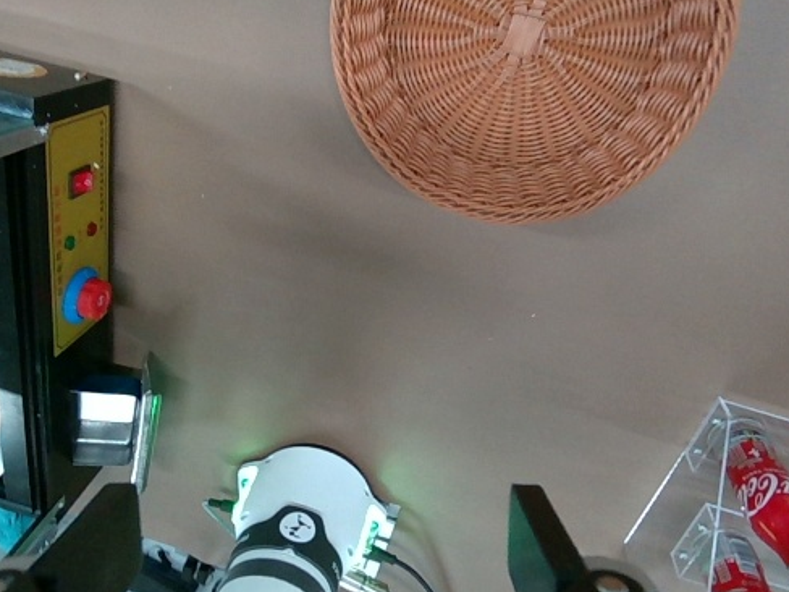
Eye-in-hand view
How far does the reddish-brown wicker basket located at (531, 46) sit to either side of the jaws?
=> Right: 137 mm.
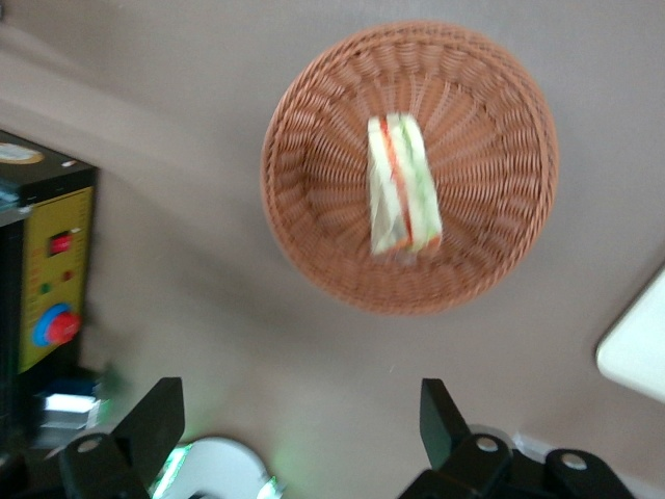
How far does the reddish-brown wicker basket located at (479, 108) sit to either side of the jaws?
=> Right: 160 mm.
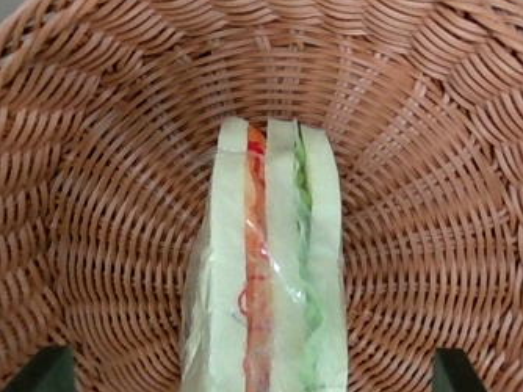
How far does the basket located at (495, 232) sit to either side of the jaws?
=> Right: 100 mm.
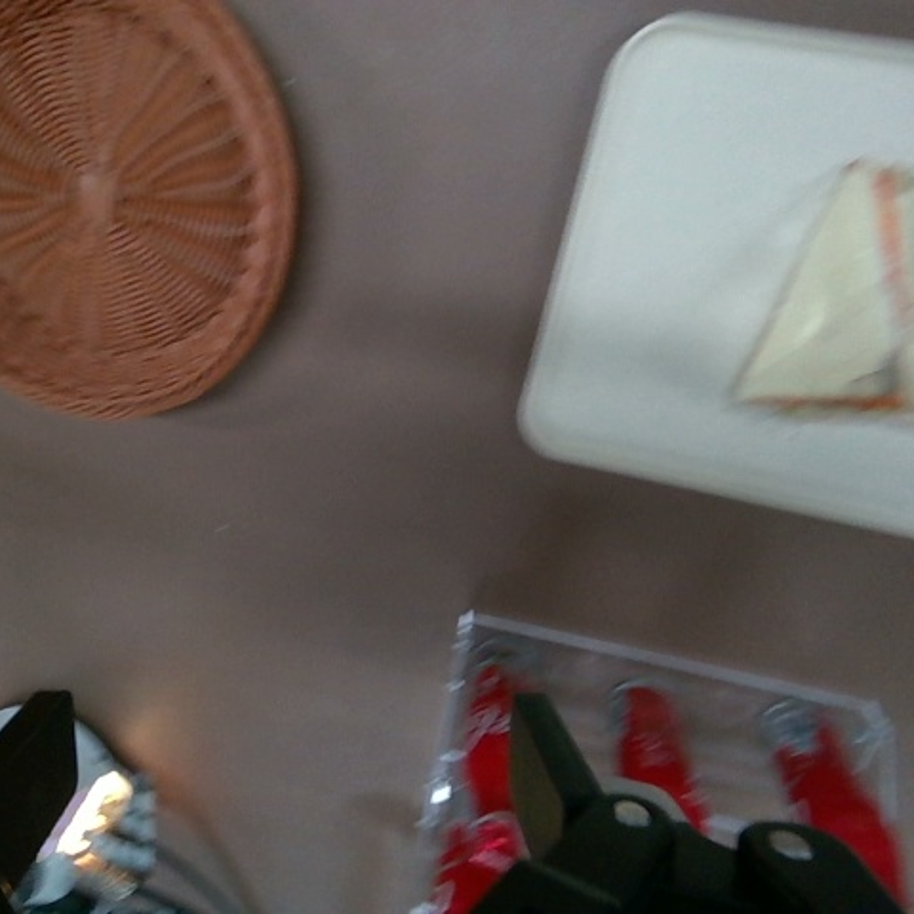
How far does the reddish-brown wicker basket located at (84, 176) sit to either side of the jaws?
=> Left: 166 mm.
